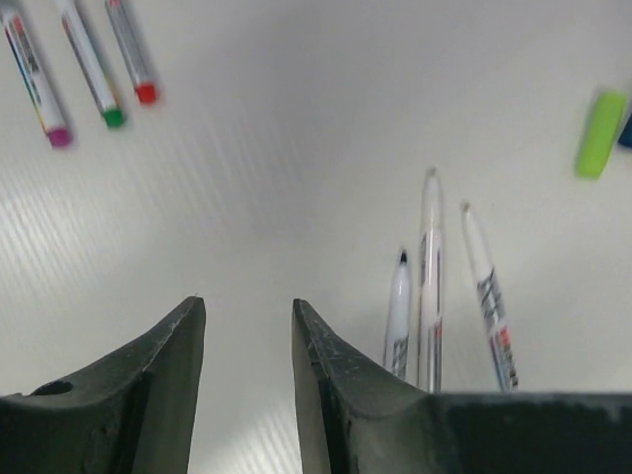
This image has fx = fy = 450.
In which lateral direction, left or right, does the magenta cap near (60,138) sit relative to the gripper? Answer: The answer is left.
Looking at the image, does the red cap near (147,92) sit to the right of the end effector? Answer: No
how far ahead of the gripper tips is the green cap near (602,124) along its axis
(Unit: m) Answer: 0.111 metres in the pointing direction.
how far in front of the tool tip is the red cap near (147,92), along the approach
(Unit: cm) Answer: 12.2 centimetres along the approach axis.
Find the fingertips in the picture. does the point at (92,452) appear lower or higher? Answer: In the picture, the point at (92,452) appears lower than the fingertips.
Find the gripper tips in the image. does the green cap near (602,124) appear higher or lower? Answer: The green cap near (602,124) is higher in the image.
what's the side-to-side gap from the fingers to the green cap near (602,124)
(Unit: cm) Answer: 16.4 centimetres right.
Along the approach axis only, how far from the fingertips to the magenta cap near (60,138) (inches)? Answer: 4.0 inches more.
